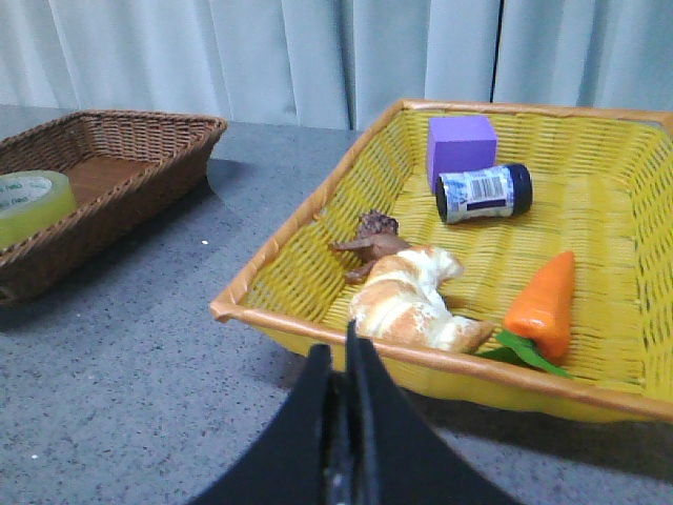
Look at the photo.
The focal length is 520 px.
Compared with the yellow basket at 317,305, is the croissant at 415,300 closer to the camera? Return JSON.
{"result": true}
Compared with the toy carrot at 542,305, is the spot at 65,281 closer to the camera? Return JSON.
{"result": false}
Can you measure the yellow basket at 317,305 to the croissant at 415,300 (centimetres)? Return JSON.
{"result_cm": 9.2}
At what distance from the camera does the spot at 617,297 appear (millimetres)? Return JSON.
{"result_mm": 387}
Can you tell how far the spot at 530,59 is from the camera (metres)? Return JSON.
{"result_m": 0.635}
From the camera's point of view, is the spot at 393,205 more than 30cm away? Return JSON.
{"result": true}
